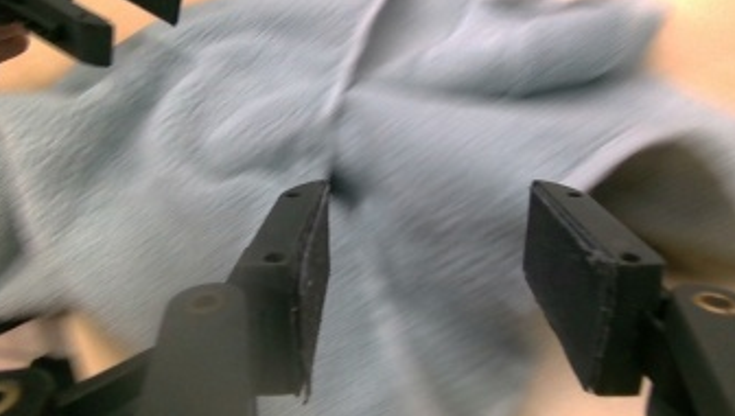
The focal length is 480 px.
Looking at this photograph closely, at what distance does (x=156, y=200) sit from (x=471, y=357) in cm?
17.3

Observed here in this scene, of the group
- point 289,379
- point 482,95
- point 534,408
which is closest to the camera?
point 289,379

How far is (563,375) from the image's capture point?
0.16 m

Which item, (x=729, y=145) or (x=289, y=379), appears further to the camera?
(x=729, y=145)

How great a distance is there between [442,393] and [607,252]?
108 millimetres

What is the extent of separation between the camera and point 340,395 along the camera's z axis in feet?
0.56

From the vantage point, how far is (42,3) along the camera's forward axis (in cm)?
20.0

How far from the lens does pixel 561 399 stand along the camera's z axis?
0.16m

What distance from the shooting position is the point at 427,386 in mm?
164

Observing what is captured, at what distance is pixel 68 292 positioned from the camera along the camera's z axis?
23.4 centimetres

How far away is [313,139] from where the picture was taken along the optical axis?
239mm

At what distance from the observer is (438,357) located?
6.62 inches

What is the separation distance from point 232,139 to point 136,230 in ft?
0.21

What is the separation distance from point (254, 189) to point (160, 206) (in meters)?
0.05

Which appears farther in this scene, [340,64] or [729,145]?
[340,64]

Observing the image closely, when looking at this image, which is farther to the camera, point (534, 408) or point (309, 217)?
point (534, 408)

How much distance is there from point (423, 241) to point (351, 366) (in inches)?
2.07

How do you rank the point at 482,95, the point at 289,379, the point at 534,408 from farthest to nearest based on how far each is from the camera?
the point at 482,95 → the point at 534,408 → the point at 289,379

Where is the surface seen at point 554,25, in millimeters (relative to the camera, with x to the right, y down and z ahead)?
(90, -88, 221)

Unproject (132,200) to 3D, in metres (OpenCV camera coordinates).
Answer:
(-0.123, -0.004, 0.253)

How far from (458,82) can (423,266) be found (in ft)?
0.35

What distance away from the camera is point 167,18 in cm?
25.3

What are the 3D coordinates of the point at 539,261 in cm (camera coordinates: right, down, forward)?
(3.5, 1.1, 9.6)
